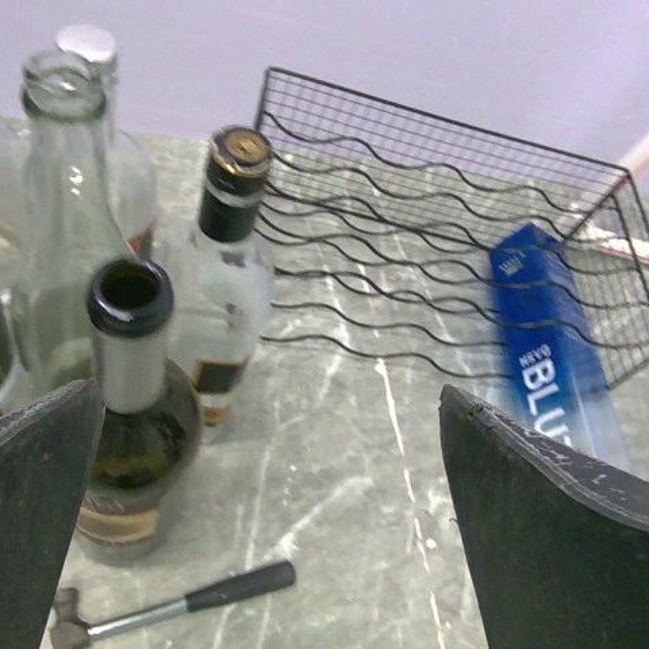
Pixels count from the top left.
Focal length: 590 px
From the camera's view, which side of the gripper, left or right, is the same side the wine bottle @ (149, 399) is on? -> left
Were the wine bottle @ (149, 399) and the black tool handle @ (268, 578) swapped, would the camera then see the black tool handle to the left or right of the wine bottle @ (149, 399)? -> left
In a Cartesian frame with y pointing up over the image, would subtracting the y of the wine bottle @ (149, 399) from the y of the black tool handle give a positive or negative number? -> negative
